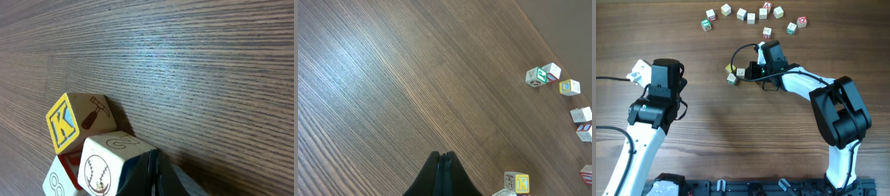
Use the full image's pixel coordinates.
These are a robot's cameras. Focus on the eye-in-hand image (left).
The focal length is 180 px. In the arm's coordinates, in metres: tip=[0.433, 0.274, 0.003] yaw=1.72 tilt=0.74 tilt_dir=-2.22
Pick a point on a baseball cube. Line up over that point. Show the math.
Baseball cube: pixel (105, 161)
Going straight down, the gripper lands at: (165, 155)
Gap right in the picture ≈ -0.017 m
Gap up in the picture ≈ 0.001 m
Picture right, in the arm's axes = (cos(yaw), sin(yaw)) = (cos(1.72), sin(1.72)) = (-0.149, 0.989)
Picture up, in the arm's axes = (-sin(yaw), cos(yaw)) = (-0.989, -0.149)
Move = gap right × picture right + gap up × picture up = -0.017 × (-0.149, 0.989) + 0.001 × (-0.989, -0.149) = (0.002, -0.017) m
Target = tip + move = (0.433, 0.274) + (0.002, -0.017) = (0.435, 0.257) m
Length of the move = √(0.002² + (-0.017)²) = 0.017 m
Already lined up (within 0.02 m)? 0.017 < 0.02, so yes
